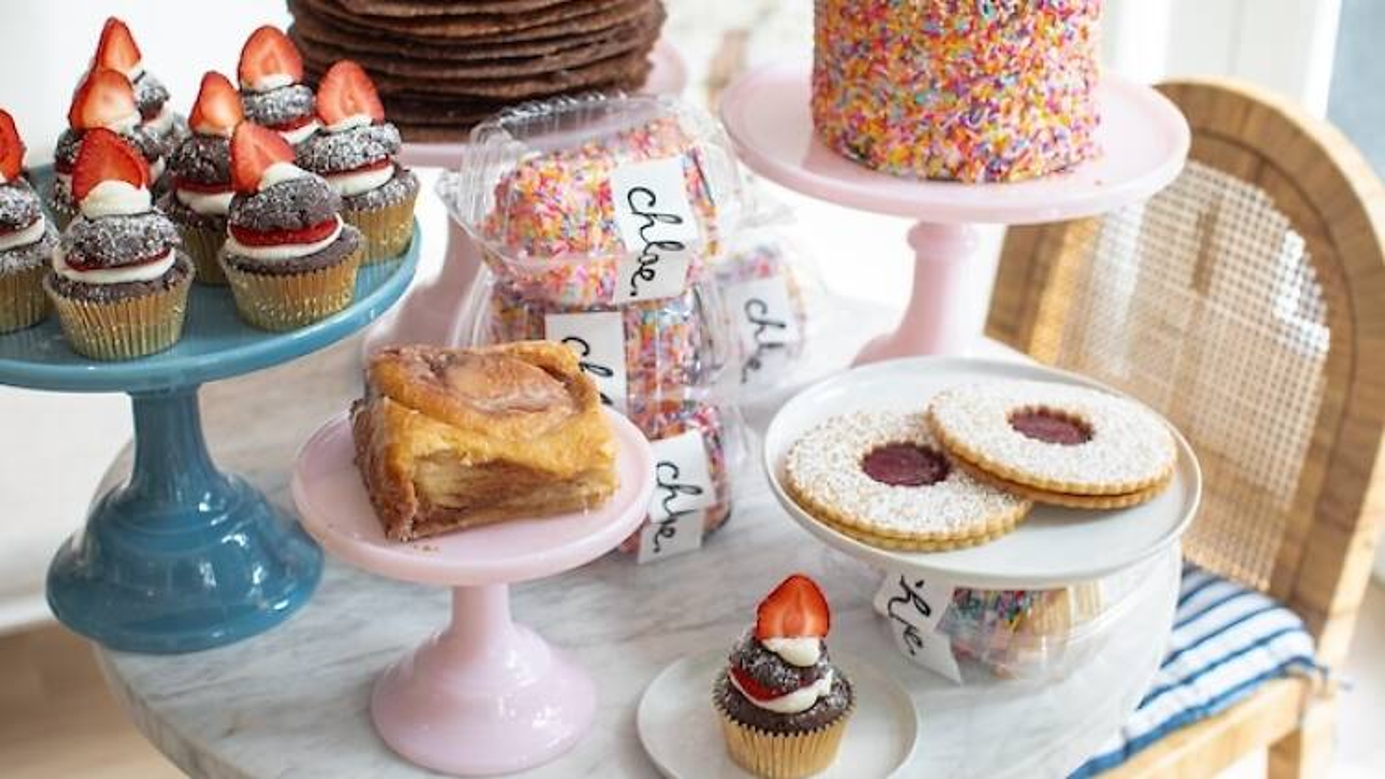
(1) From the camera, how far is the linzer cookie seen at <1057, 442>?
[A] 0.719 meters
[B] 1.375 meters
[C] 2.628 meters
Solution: B
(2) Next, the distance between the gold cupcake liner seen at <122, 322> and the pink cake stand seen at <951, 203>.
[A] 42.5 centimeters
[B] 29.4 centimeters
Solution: A
